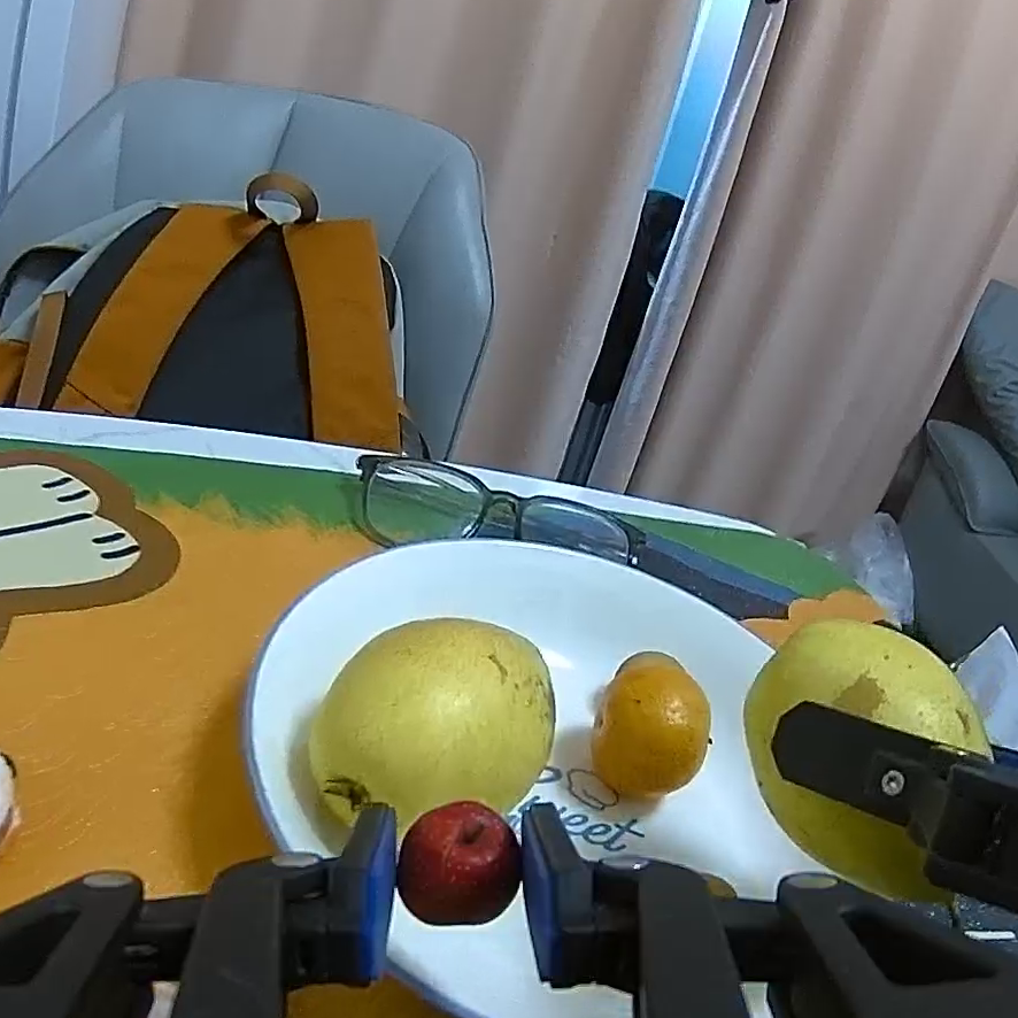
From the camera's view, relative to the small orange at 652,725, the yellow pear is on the left.
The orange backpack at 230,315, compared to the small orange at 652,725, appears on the left side in the image.
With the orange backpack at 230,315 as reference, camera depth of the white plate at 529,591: closer.
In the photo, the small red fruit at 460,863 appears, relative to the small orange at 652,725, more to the left.
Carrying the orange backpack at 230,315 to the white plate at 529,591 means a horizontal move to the right in the frame.
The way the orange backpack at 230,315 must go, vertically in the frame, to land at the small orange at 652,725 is down.
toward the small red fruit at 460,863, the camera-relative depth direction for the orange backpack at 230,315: closer
